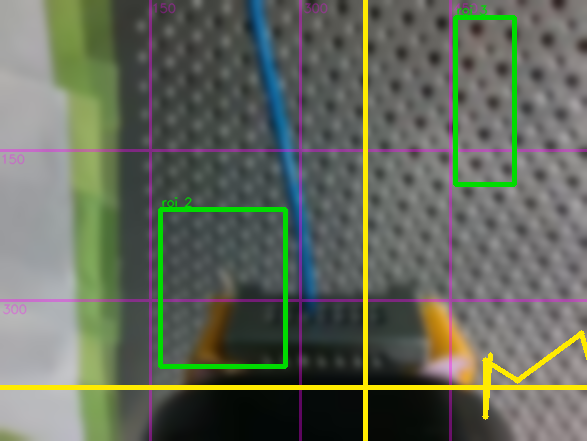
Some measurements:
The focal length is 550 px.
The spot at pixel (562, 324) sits 38.9cm from the camera.
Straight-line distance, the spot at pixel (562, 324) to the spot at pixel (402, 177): 15.8cm.
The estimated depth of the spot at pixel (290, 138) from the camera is 38.2cm.
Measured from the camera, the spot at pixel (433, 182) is 37.2cm away.
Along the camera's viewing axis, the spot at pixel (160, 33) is 37.5cm out.
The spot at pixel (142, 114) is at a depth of 40.7cm.
